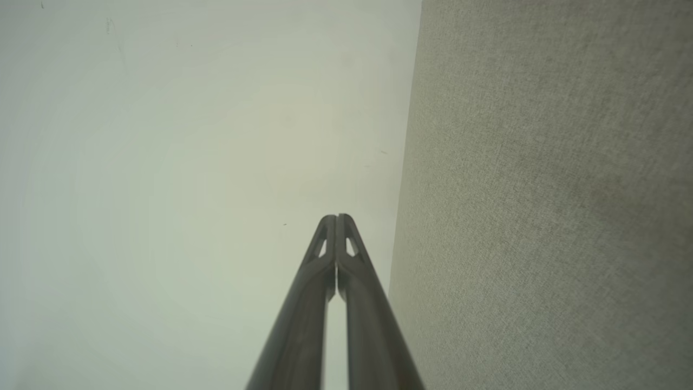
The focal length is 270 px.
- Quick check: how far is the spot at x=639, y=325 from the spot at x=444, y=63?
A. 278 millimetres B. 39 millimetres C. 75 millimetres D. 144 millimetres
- A. 278 millimetres
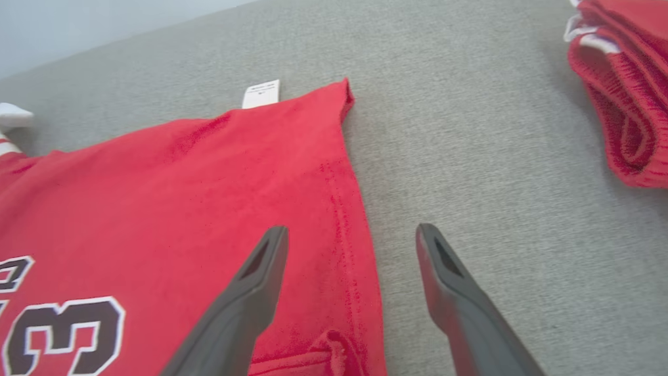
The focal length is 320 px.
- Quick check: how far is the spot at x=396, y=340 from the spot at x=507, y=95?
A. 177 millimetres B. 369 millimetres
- A. 177 millimetres
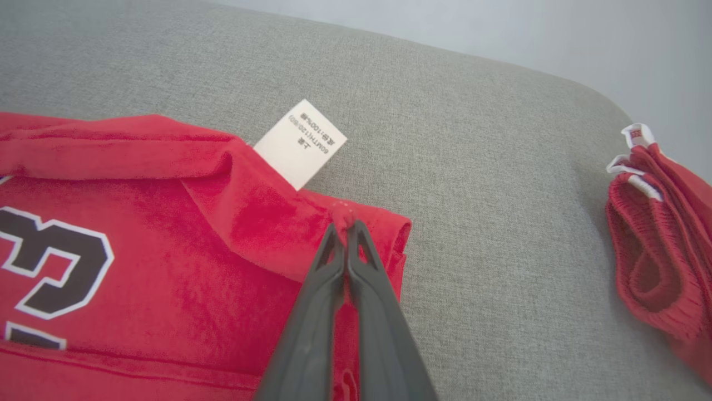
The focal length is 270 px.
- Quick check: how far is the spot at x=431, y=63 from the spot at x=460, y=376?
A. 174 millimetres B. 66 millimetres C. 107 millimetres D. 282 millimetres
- D. 282 millimetres
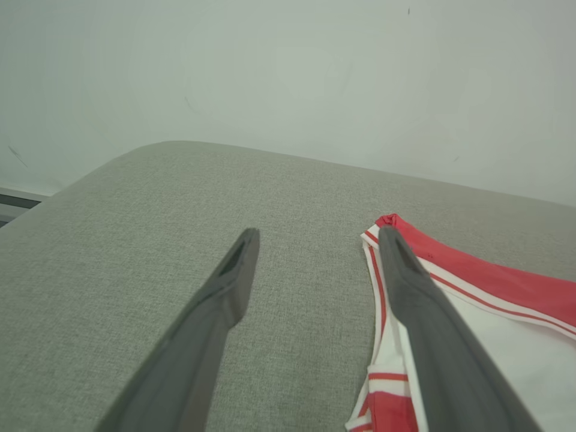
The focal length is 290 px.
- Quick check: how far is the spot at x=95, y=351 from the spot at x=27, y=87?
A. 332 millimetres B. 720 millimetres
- B. 720 millimetres
